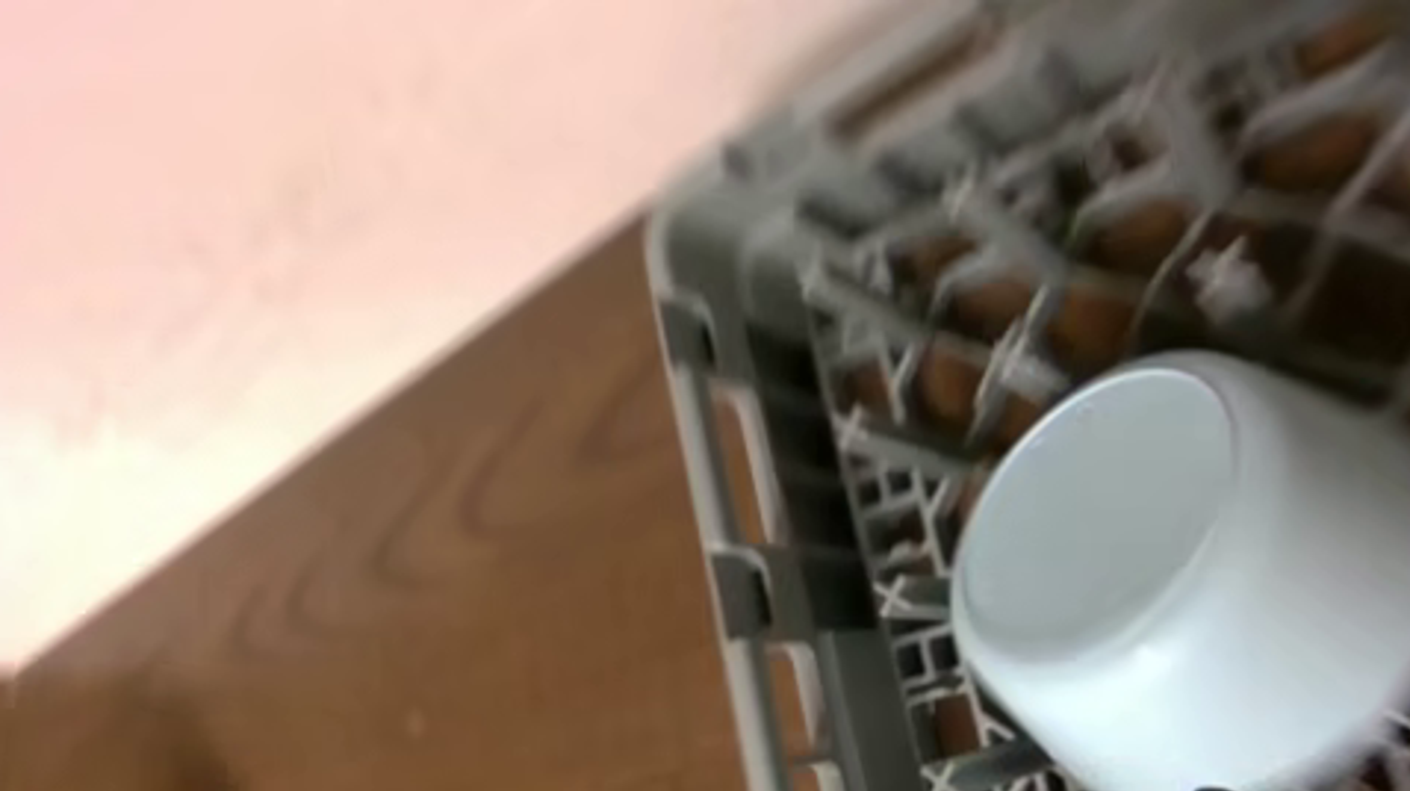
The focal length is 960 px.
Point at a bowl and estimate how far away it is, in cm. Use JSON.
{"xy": [1207, 591], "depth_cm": 20.2}
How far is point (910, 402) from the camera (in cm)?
36.7
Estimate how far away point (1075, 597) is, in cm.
22.4
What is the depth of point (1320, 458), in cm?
20.6
